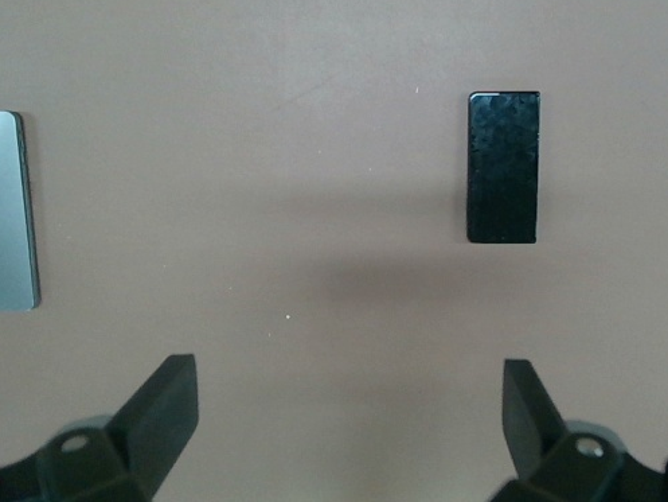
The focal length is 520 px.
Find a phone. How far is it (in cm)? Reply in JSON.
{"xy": [503, 117], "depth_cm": 52.4}
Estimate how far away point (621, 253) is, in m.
0.55
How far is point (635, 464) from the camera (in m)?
0.10
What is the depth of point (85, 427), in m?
0.12
